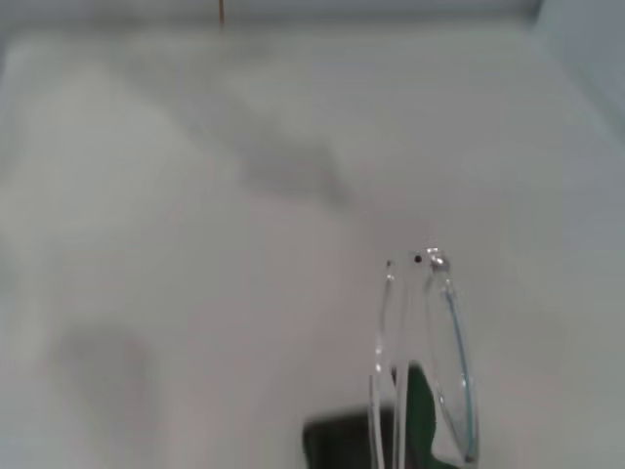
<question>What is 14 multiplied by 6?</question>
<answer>14 multiplied by 6 is 84.</answer>
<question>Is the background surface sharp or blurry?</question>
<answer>It is blurry.</answer>
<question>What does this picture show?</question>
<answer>A clear, curved object with thin edges stands out near the bottom, along with something dark and something green, against a blurry pale grey surface.</answer>
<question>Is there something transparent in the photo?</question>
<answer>Yes, a clear object.</answer>
<question>What is the depth value of pixel (x=296, y=19)? A rough figure will do.</question>
<answer>71 centimetres</answer>
